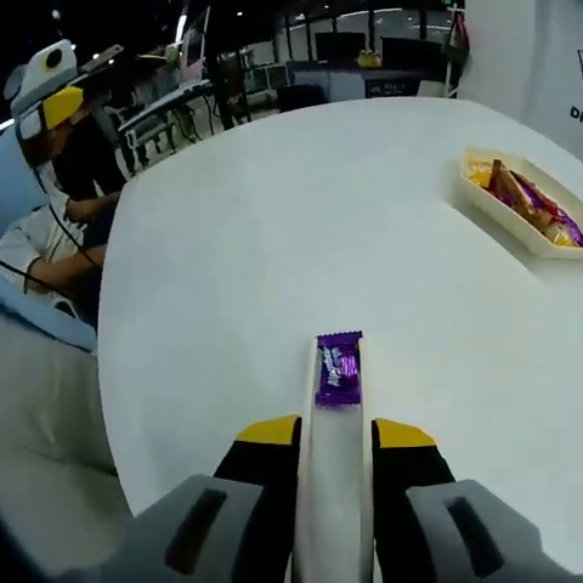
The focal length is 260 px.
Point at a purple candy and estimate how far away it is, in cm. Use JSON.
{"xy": [340, 357], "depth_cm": 13.4}
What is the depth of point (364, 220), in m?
0.22
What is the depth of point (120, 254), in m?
0.24
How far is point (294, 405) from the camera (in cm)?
13.9
